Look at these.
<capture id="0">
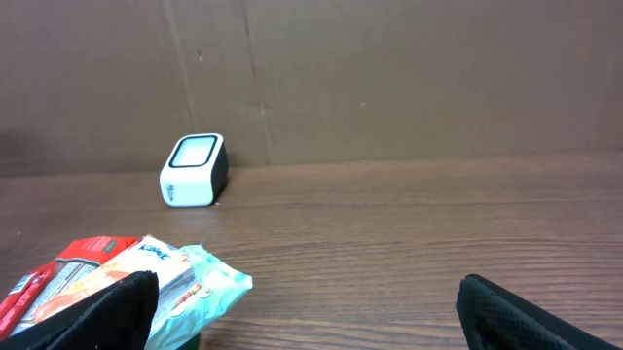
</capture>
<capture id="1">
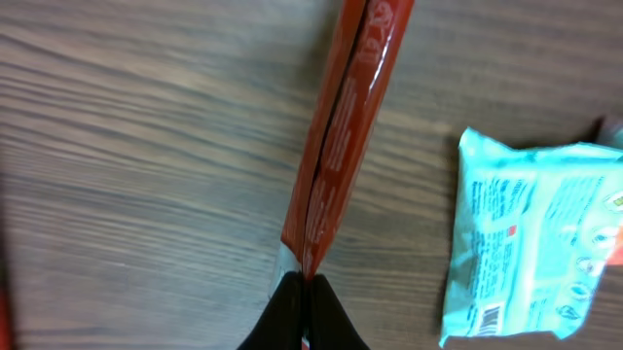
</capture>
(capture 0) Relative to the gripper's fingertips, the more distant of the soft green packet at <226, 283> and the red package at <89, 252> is the red package.
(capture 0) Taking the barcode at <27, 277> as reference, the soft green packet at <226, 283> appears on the right side in the photo.
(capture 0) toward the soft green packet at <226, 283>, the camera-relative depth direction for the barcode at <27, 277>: closer
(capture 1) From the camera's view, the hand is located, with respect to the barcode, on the left.
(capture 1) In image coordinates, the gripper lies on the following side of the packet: left.
